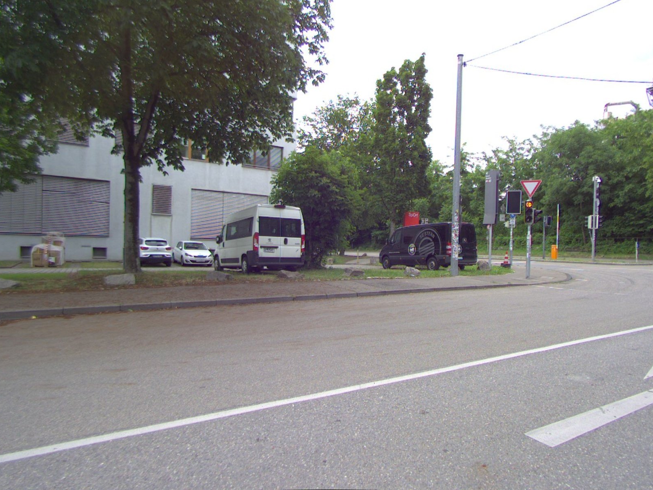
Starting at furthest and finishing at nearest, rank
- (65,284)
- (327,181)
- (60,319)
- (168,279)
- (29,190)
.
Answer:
1. (29,190)
2. (327,181)
3. (168,279)
4. (65,284)
5. (60,319)

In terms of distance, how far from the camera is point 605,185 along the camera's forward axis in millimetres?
41355

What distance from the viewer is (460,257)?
18939 mm

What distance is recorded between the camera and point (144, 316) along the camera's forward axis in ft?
25.6

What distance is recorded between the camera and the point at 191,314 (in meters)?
7.95

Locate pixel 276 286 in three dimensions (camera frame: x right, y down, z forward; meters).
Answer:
(-1.43, 1.14, 11.54)

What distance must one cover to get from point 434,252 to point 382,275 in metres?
5.02

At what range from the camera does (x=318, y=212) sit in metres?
17.9

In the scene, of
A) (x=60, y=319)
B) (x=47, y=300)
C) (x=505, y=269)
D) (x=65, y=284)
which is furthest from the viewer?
(x=505, y=269)

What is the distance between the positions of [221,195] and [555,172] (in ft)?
106

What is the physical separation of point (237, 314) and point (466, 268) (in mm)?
13065

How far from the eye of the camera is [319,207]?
17676mm

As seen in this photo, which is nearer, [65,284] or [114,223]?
[65,284]

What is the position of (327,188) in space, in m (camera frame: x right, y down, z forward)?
(0.05, -2.33, 17.25)

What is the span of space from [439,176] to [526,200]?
47.4 ft

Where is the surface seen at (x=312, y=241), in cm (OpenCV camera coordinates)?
(-63, -14, 1837)

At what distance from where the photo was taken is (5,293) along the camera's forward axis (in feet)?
29.5

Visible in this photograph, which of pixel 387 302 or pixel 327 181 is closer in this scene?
pixel 387 302

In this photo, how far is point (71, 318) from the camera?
288 inches

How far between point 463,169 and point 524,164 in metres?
9.56

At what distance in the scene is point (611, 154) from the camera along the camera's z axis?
35.7 m

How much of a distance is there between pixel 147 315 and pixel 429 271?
11.8m

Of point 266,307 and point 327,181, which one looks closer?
point 266,307
